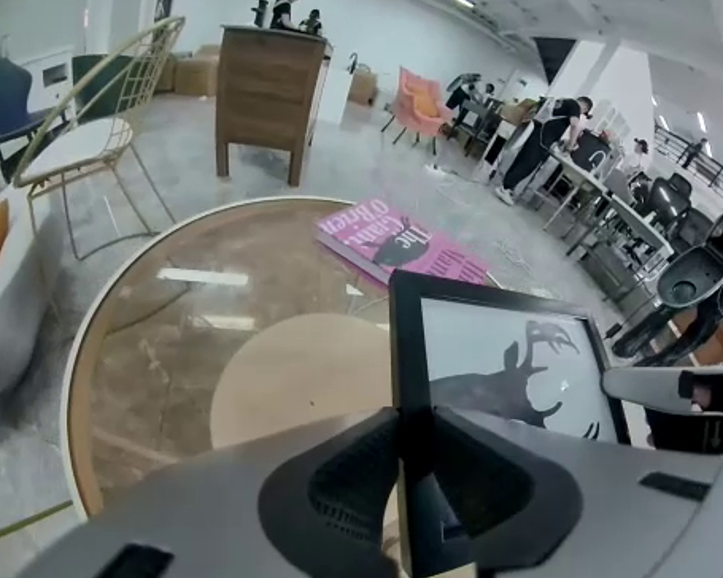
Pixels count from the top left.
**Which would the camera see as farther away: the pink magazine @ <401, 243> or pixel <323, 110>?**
pixel <323, 110>

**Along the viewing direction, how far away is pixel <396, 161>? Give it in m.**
2.04

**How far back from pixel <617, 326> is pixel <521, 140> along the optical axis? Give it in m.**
0.56

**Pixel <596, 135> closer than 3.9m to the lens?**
Yes

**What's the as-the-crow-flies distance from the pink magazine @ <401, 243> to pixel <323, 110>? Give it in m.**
2.74

